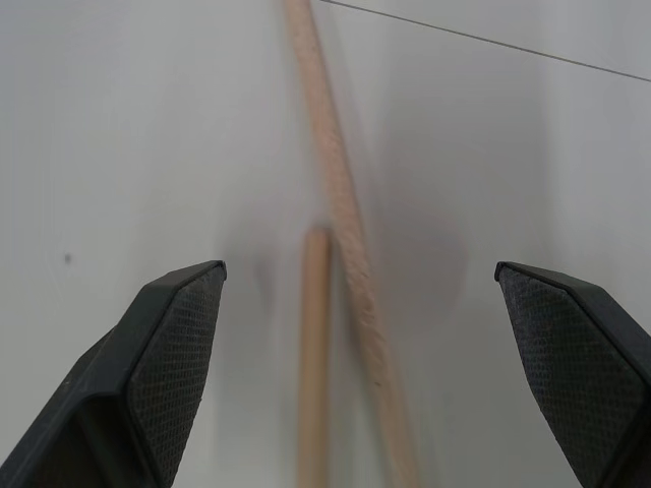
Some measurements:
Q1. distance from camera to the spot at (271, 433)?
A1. 10.3cm

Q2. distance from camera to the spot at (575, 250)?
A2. 11.5cm

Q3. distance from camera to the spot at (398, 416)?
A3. 10.3cm

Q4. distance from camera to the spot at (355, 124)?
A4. 12.2cm

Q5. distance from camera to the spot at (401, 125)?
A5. 12.3cm

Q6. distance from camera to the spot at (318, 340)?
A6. 10.6cm

